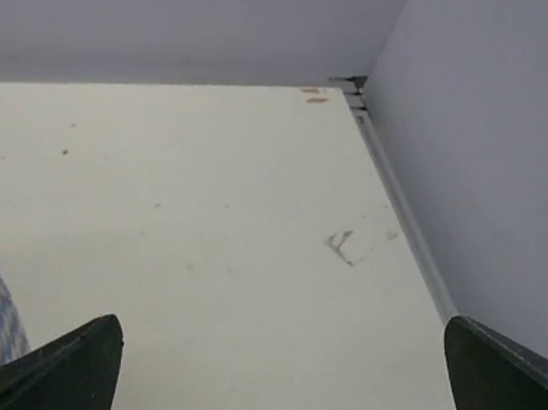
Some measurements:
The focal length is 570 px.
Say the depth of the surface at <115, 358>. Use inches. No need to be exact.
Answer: 6 inches
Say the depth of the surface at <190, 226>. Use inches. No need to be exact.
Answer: 24 inches
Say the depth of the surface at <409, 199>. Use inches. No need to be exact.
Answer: 30 inches
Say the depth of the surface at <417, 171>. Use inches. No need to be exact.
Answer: 29 inches
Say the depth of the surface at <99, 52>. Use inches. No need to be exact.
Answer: 28 inches
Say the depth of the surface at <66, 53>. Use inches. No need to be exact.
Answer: 27 inches
